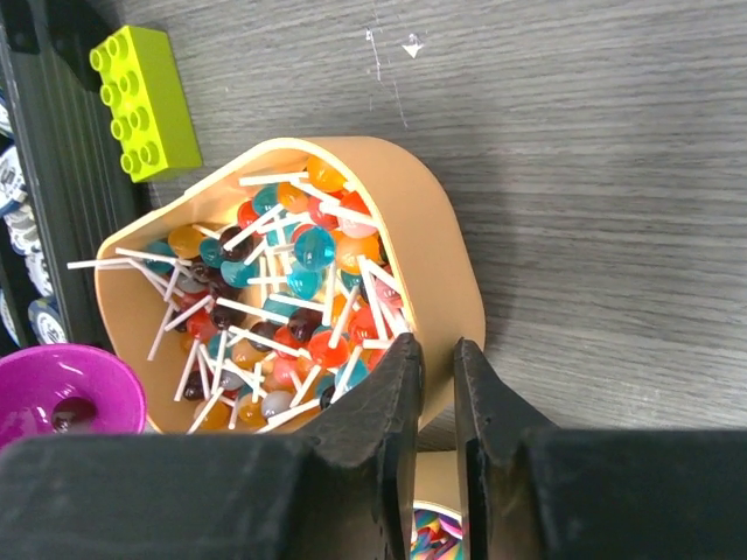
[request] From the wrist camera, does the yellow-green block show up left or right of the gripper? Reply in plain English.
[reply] To bring the tool in line with the yellow-green block, nudge it left.
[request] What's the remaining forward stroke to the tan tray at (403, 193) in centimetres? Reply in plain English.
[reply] The approach depth from the fingertips to the tan tray at (403, 193) is about 3.1 centimeters.
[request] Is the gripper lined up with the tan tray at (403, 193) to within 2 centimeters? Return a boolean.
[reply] False
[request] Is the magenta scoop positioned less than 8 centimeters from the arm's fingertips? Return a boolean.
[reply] False
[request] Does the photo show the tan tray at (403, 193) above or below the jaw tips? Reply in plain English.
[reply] The tan tray at (403, 193) appears above the jaw tips in the photo.
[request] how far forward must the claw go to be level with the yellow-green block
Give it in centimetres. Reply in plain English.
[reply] The forward distance from the fingertips along the gripper's pointing direction to the yellow-green block is 13.1 centimeters.
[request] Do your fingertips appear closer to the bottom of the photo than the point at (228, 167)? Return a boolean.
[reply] True.
